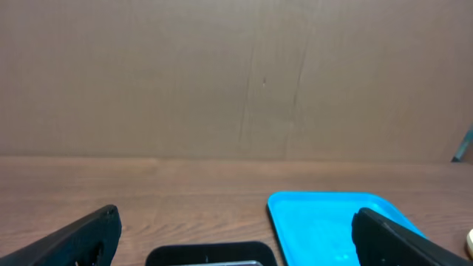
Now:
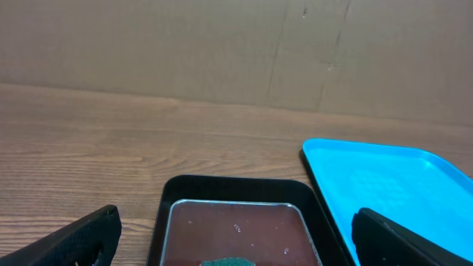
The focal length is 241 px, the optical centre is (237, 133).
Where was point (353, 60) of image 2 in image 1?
[309, 116]
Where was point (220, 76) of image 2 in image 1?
[195, 136]
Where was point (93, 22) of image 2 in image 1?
[79, 99]
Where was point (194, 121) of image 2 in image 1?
[172, 182]
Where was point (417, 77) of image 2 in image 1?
[365, 126]
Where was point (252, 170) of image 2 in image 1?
[224, 229]
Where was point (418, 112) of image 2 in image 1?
[371, 154]
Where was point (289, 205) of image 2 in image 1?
[254, 262]
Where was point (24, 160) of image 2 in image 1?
[16, 241]
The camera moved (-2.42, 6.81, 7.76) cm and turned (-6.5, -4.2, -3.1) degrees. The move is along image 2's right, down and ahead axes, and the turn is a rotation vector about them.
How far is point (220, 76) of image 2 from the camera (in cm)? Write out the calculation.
In image 1: (195, 136)
Lens distortion: small
Corrected for the turn = (195, 136) rotated by (6.5, 4.2, 3.1) degrees = (213, 107)
Shift in y = 107 - 76 = 31 px
Pixels from centre = 107 - 133 = -26 px
Depth = (focal length · move down - pixels from centre · move ahead) / shift = (241 · 6.81 - (-26) · 7.76) / 31 = (1641.21 - (-201.76)) / 31 = 1842.97 / 31 = 59.5 cm
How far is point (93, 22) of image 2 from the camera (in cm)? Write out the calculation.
In image 1: (79, 99)
Lens distortion: small
Corrected for the turn = (79, 99) rotated by (6.5, 4.2, 3.1) degrees = (102, 65)
Shift in y = 65 - 22 = 43 px
Pixels from centre = 65 - 133 = -68 px
Depth = (focal length · move down - pixels from centre · move ahead) / shift = (241 · 6.81 - (-68) · 7.76) / 43 = (1641.21 - (-527.68)) / 43 = 2168.89 / 43 = 50.4 cm
